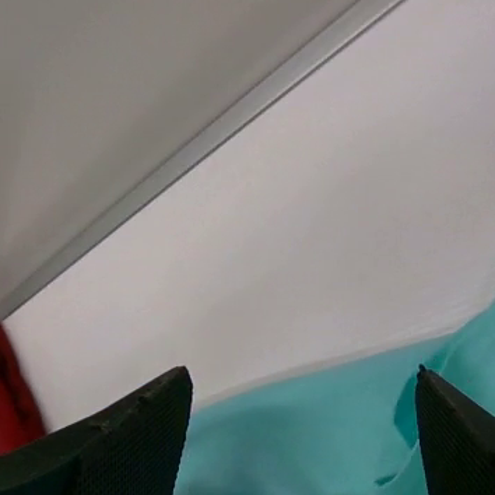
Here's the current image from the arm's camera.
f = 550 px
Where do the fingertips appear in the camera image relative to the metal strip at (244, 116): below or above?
Below
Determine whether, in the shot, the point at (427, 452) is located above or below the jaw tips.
Below
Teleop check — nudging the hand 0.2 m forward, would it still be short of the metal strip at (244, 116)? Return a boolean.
True
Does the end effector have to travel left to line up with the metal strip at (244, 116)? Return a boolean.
True
